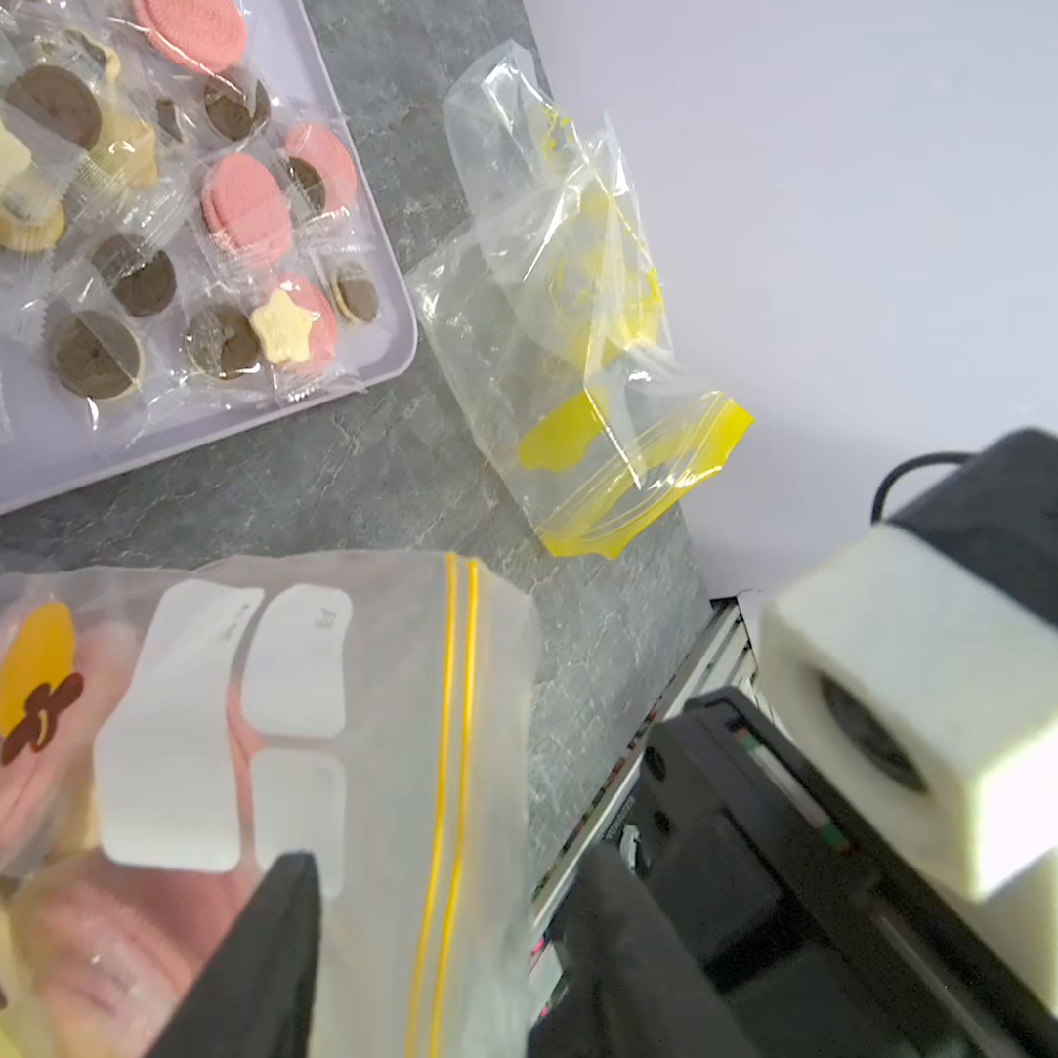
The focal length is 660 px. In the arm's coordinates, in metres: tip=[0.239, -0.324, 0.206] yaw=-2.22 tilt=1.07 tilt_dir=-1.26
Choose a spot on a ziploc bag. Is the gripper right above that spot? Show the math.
Ziploc bag: pixel (599, 428)
Going straight down, the gripper lands at: (27, 815)
Error right in the picture ~ 0.242 m
Error up in the picture ~ 0.186 m
Picture right, in the arm's axes = (cos(yaw), sin(yaw)) = (cos(-2.22), sin(-2.22)) = (-0.605, -0.797)
Picture up, in the arm's axes = (-sin(yaw), cos(yaw)) = (0.797, -0.605)
Move = error right * picture right + error up * picture up = 0.242 * (-0.605, -0.797) + 0.186 * (0.797, -0.605) = (0.002, -0.305) m
New position = tip + move = (0.239, -0.324) + (0.002, -0.305) = (0.241, -0.629) m
Distance to move = sqrt(0.002**2 + (-0.305)**2) = 0.305 m
Lined up (within 0.02 m)? 0.305 >= 0.02, so no
